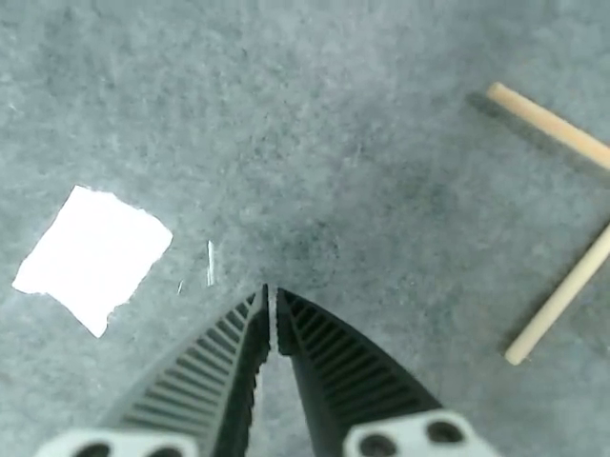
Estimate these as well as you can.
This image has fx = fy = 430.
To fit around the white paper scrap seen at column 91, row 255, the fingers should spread 3.2 cm.
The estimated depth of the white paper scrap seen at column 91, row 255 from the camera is 13.7 cm.
